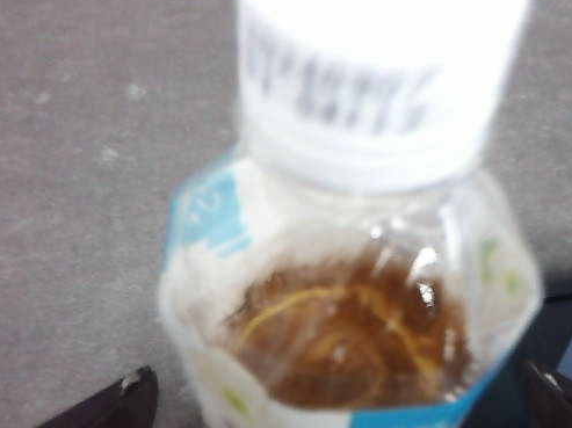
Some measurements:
Please tell me how far I should go up or down in the end effector's frame to center on the bottle at 350,323. (in cm) Leave out the unit. Count up as positive.
+0.3
How far ahead along the tool axis is the bottle at 350,323 from the TCP? (in cm) Leave out the unit.
2.2
